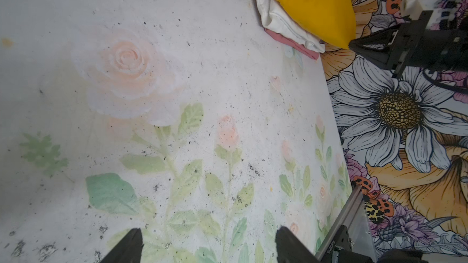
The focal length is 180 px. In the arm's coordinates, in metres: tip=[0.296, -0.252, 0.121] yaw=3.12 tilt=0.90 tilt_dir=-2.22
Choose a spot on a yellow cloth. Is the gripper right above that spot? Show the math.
Yellow cloth: at (317, 4)
Spot straight below the gripper: (143, 212)
Error right in the picture ≈ 0.280 m
Error up in the picture ≈ 0.337 m
Picture right, in the arm's axes = (cos(yaw), sin(yaw)) = (cos(3.12), sin(3.12)) = (-1.000, 0.022)
Picture up, in the arm's axes = (-sin(yaw), cos(yaw)) = (-0.022, -1.000)
Move = error right × picture right + error up × picture up = 0.280 × (-1.000, 0.022) + 0.337 × (-0.022, -1.000) = (-0.287, -0.331) m
New position = tip + move = (0.296, -0.252) + (-0.287, -0.331) = (0.009, -0.583) m
Length of the move = √((-0.287)² + (-0.331)²) = 0.438 m
Lined up (within 0.02 m)? 0.438 ≥ 0.02, so no
